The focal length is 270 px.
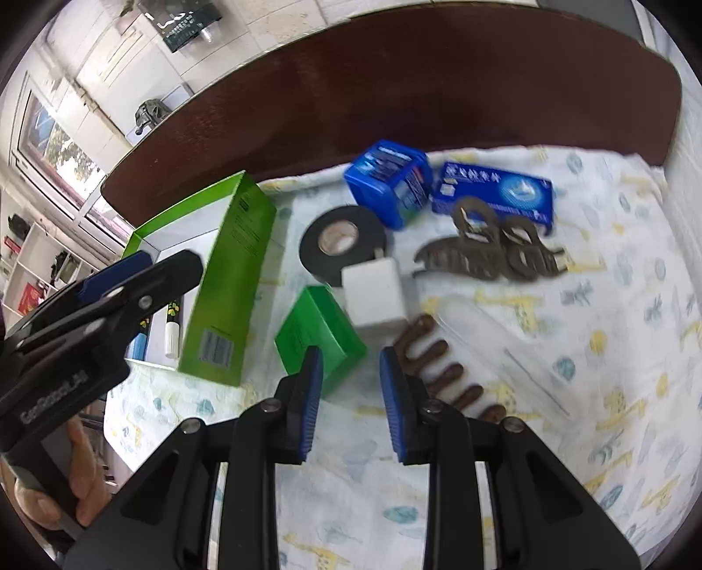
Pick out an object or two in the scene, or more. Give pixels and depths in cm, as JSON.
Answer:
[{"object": "brown comb", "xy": [443, 373], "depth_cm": 15.9}, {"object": "charger", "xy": [377, 293], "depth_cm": 17.8}, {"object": "green box", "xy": [316, 333], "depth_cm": 16.3}]

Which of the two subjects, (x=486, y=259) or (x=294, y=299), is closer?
(x=486, y=259)

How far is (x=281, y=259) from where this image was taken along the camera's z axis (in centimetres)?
26.0

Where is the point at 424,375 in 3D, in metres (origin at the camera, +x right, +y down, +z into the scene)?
(0.047, 0.059, 0.168)

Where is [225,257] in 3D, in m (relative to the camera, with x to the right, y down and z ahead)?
(-0.111, -0.025, 0.214)

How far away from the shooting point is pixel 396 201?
0.198 metres

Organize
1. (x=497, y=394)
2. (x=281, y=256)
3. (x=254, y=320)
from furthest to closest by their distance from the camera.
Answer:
(x=281, y=256) > (x=254, y=320) > (x=497, y=394)

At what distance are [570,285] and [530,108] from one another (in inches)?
6.14

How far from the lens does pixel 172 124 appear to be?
8.15 inches

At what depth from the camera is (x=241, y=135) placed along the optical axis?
22.9 cm

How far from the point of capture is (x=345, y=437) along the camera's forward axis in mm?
164

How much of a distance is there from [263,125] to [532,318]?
0.286m

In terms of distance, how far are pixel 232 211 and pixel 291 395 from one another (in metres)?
0.201

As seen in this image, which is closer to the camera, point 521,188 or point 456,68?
point 456,68

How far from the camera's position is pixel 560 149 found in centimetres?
17.8

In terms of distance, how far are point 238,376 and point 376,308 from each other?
13.8cm

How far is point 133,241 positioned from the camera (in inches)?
12.99

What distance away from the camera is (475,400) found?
14.4 cm
